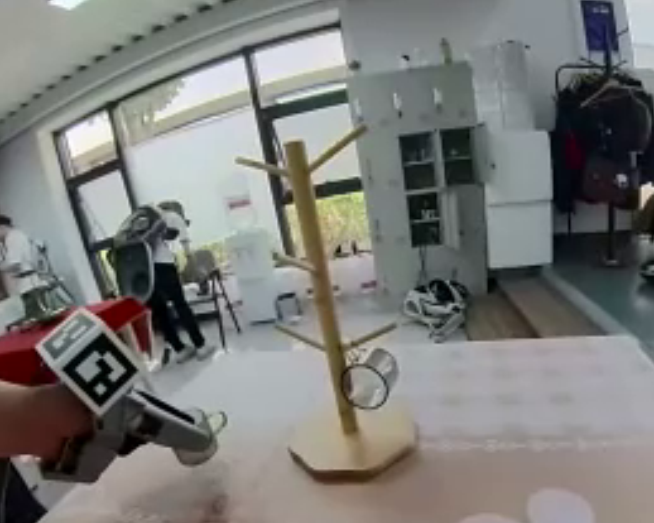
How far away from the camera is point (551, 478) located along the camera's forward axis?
0.295m

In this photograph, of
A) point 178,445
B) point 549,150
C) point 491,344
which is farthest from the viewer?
point 549,150

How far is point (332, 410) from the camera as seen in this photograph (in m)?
0.483

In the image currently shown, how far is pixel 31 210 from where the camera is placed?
165.76 inches

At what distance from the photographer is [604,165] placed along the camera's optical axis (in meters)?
2.509

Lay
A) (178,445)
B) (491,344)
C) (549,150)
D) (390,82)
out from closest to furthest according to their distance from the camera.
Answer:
1. (178,445)
2. (491,344)
3. (549,150)
4. (390,82)

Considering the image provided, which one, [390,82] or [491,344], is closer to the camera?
[491,344]

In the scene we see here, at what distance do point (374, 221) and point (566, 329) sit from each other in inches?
66.78

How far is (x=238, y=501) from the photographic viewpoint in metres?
0.351

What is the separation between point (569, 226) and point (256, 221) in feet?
8.976

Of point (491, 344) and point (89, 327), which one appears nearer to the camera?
point (89, 327)

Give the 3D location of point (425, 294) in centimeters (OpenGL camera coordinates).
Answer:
(70.6, -22.1, -270.4)

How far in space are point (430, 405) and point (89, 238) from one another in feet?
16.467

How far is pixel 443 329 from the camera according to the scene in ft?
7.854

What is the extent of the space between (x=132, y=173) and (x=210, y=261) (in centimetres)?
175.1

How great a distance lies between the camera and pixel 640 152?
7.949 ft

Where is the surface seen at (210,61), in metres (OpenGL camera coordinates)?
(-1.158, 2.046, -3.796)

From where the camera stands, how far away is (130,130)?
4114 millimetres

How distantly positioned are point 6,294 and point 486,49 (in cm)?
505.7

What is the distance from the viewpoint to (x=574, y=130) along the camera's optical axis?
2.674 meters

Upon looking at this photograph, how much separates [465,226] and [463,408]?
8.819 feet

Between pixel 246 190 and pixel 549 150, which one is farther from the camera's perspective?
pixel 246 190

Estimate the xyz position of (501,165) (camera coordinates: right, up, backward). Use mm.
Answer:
(1251, 742, -2704)
